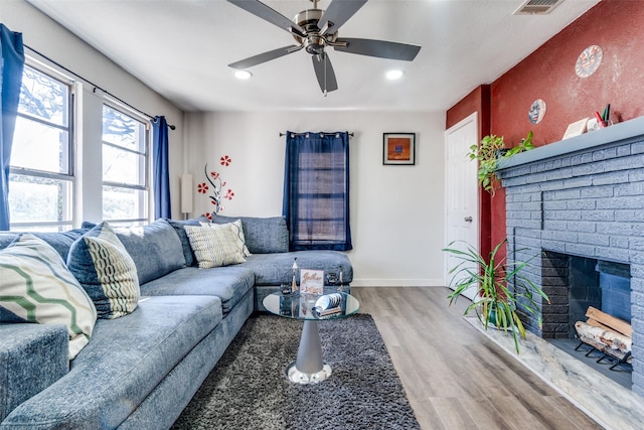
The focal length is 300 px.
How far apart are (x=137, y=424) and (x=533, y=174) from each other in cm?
283

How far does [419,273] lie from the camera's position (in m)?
4.02

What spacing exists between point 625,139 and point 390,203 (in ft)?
8.41

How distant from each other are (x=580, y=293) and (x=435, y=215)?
191cm

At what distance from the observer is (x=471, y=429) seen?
1395 mm

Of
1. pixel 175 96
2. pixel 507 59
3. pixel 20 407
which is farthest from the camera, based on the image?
pixel 175 96

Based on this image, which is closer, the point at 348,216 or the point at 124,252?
the point at 124,252

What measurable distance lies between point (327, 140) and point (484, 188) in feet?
6.38

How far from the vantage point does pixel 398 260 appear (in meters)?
4.02

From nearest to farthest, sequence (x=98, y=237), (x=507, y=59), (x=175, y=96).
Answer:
1. (x=98, y=237)
2. (x=507, y=59)
3. (x=175, y=96)

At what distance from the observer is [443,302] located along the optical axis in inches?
129

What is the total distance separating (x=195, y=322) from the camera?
1574mm

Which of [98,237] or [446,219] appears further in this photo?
[446,219]

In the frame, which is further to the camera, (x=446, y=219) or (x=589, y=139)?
(x=446, y=219)

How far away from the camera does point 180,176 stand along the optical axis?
396 cm

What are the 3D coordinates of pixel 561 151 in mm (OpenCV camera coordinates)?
(1532, -405, 1908)

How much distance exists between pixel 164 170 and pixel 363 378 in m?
2.94

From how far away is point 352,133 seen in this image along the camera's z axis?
3.97 metres

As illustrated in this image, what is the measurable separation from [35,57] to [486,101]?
12.5ft

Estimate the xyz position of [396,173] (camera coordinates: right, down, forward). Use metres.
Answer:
(1.01, -0.56, 4.02)

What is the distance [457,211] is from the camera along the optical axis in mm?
3676

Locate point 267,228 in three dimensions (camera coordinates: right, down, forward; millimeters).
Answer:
(-658, 157, 3588)

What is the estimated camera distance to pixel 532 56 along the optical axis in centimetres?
249
